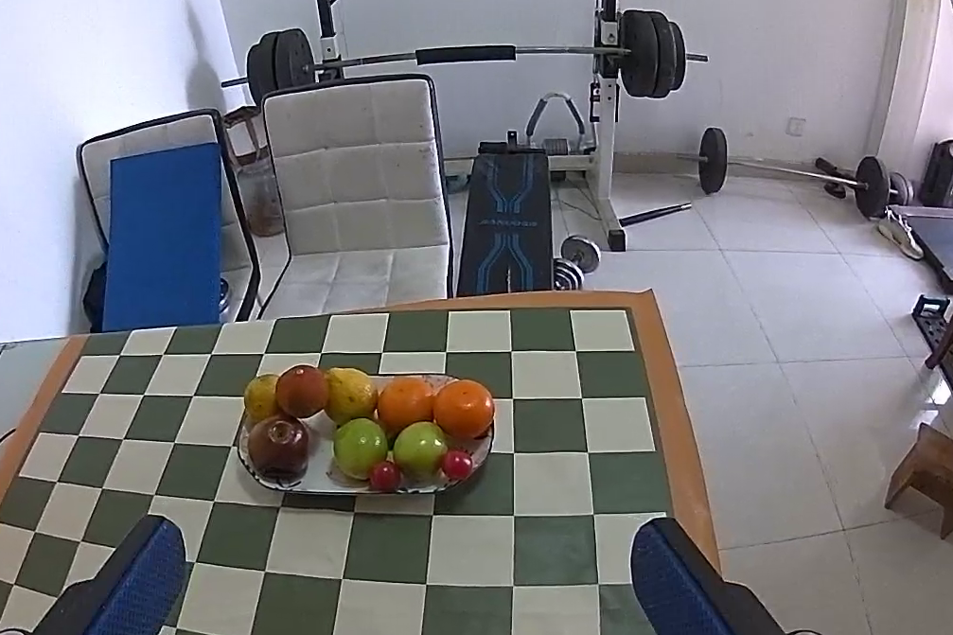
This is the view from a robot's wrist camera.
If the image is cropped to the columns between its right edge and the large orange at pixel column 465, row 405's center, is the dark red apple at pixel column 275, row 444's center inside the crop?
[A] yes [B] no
[B]
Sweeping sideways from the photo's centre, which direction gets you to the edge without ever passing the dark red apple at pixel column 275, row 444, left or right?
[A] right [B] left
[A]
